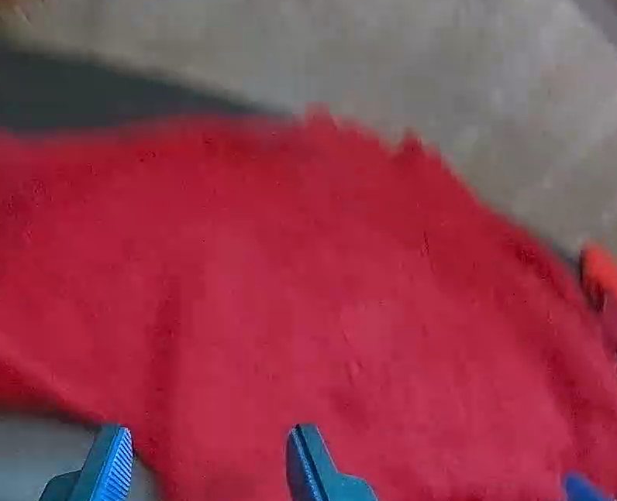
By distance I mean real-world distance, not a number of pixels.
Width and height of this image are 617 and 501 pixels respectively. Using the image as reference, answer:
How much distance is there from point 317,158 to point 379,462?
23.1 centimetres

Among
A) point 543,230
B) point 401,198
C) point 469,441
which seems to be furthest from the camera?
point 543,230

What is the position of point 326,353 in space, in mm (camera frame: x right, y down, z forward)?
(10, 53, 247)

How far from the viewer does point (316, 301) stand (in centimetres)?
27.0

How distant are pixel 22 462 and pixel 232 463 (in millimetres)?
88

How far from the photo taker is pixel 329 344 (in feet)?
0.825

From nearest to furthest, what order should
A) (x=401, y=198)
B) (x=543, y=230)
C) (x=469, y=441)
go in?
(x=469, y=441)
(x=401, y=198)
(x=543, y=230)

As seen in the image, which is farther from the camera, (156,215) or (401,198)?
(401,198)

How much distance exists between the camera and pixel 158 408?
0.187 m

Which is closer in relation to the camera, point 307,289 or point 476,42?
point 307,289

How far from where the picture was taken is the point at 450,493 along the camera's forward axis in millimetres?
219

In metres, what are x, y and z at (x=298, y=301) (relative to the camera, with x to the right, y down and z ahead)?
(-0.006, 0.028, 0.262)

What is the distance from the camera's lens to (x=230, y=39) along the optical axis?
1.653 feet

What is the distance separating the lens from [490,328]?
34.5cm

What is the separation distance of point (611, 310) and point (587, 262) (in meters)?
0.084

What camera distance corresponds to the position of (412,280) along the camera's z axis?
1.082ft

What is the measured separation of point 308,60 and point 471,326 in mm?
356

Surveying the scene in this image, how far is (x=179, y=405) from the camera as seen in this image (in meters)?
0.188

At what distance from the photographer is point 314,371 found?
0.235 meters

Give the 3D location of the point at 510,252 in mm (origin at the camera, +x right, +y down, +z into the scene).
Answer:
(198, -3, 439)

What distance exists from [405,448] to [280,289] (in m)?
0.108

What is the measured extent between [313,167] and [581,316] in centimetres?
32.5

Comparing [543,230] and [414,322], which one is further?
[543,230]
